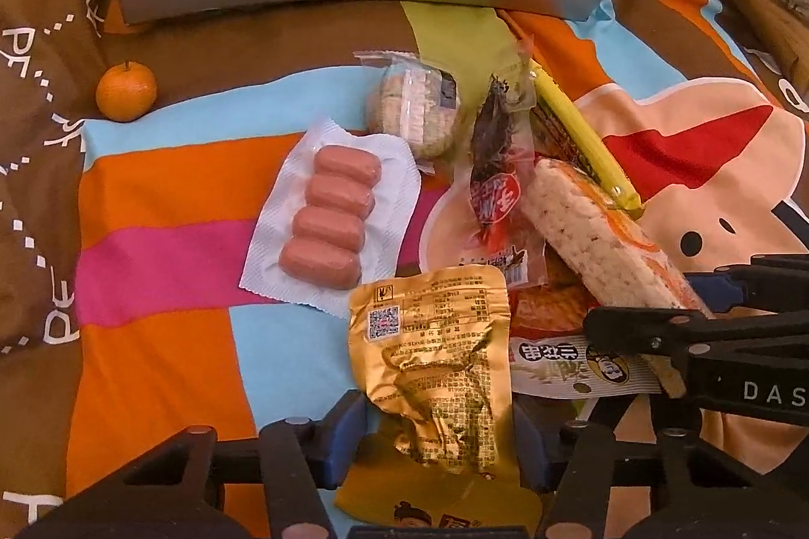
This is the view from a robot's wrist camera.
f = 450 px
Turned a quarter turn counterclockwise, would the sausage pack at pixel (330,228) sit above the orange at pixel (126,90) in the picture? yes
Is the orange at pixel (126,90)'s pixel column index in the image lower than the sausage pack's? yes
